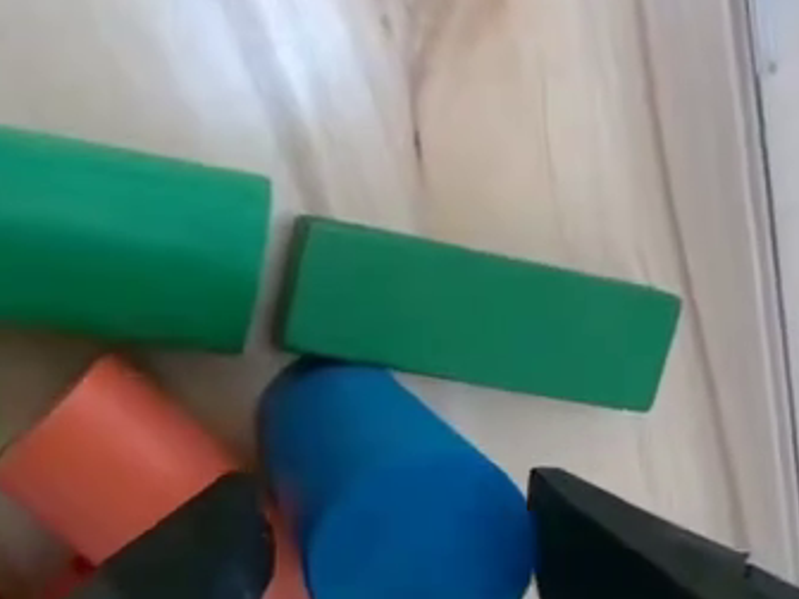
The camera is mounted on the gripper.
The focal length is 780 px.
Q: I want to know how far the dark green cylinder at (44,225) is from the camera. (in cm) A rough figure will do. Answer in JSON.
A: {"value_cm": 11}
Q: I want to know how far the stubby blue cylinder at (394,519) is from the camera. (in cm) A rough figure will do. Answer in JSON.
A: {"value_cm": 9}
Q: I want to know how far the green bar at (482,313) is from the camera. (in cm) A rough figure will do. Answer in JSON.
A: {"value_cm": 14}
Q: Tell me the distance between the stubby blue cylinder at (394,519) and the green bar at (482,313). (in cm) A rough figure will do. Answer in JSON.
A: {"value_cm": 6}
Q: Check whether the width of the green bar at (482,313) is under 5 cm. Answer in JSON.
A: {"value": true}
